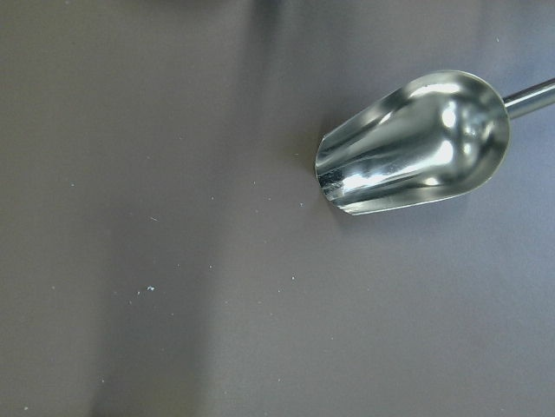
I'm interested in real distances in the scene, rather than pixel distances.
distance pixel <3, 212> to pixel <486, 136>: 39.2 centimetres.
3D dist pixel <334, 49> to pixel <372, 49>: 3.3 centimetres.
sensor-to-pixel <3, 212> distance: 32.6 centimetres.
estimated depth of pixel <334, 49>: 34.2 centimetres.
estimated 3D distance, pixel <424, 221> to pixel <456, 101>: 10.1 centimetres.
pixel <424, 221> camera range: 34.5 centimetres.
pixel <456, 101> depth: 31.3 centimetres.
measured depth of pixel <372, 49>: 34.4 centimetres.
